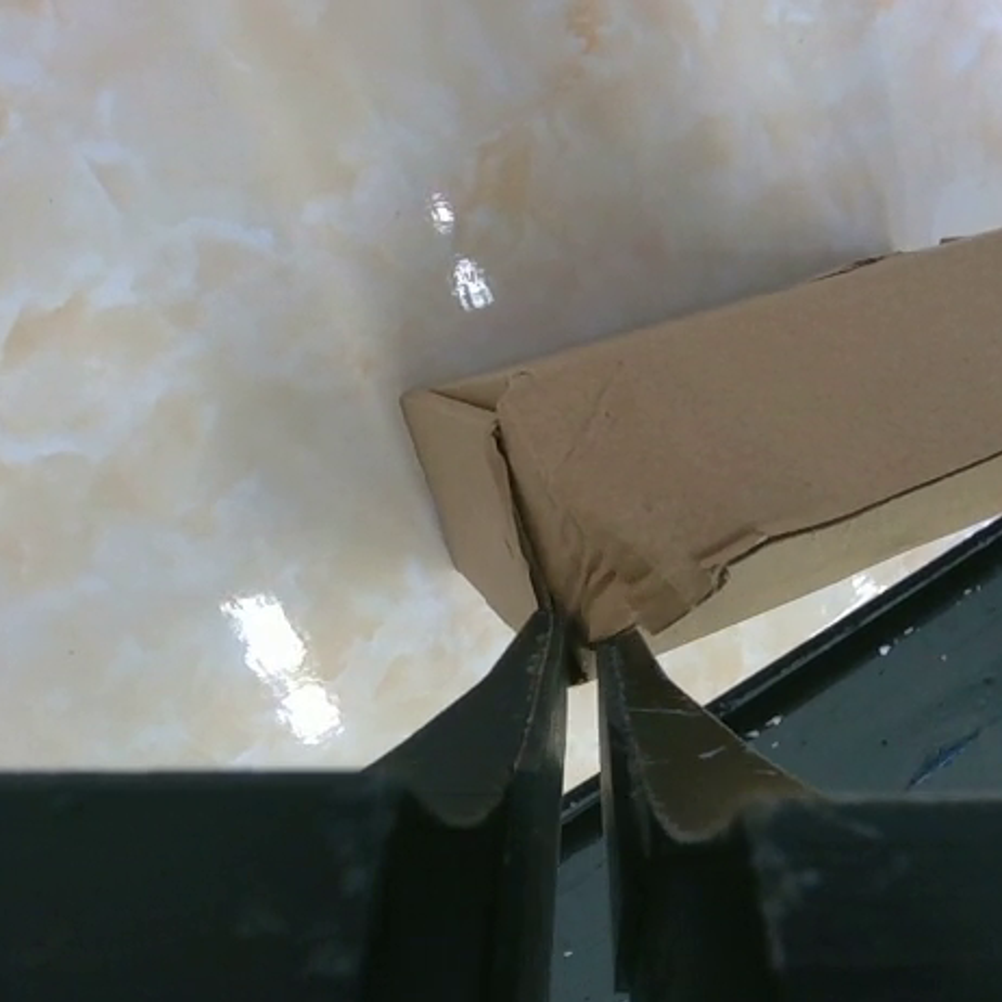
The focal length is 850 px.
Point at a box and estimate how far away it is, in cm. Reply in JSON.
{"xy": [682, 476], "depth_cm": 14.4}
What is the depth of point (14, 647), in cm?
19.4
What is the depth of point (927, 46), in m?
0.275
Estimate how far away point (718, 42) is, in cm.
24.2
